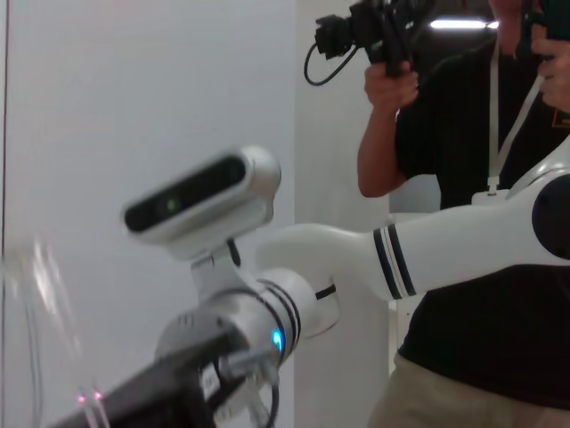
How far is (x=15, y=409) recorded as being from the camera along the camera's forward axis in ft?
2.208

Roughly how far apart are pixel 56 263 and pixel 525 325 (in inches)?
26.13

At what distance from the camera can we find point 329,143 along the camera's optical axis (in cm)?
163.8

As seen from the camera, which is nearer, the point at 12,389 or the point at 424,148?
the point at 12,389

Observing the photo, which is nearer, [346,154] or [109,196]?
[109,196]

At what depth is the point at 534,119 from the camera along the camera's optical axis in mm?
814

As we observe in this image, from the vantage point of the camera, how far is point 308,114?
161.3 centimetres

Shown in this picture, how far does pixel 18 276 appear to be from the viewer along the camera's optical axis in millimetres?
681

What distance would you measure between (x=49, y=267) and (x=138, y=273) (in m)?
0.108

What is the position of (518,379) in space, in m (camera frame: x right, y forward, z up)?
(0.358, 0.820, -0.244)

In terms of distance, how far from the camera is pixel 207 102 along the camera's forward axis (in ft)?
2.399

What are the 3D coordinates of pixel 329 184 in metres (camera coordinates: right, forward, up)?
(0.154, 1.639, 0.098)

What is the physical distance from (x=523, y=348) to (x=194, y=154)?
559 mm

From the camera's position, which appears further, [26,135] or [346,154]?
[346,154]

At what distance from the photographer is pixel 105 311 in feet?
2.288

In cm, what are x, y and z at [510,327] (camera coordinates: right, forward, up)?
(34.7, 82.1, -16.7)

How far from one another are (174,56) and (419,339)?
594 mm

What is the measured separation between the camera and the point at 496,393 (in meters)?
0.835

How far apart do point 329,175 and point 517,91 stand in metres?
0.844

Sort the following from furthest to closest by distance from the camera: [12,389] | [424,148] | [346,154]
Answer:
1. [346,154]
2. [424,148]
3. [12,389]

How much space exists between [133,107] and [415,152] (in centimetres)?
48.1

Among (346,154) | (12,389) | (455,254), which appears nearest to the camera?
(455,254)

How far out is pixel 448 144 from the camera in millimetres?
895
